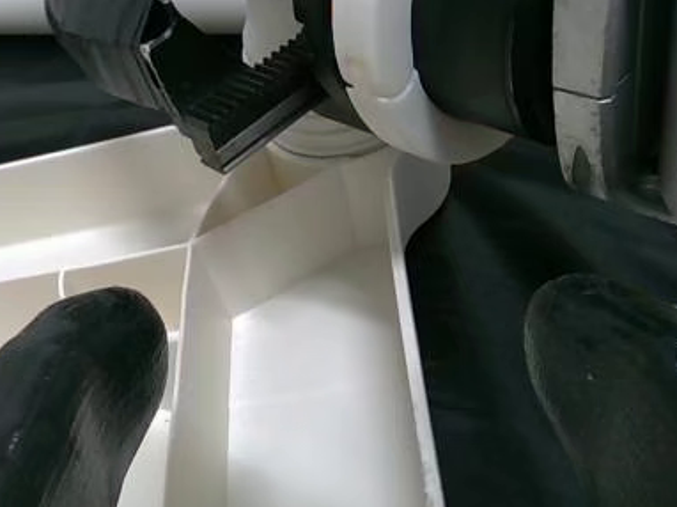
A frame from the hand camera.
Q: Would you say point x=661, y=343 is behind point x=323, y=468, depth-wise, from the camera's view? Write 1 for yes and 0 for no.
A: 0
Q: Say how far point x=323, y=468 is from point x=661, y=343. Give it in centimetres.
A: 13 centimetres
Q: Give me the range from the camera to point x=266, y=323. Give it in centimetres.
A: 22 centimetres
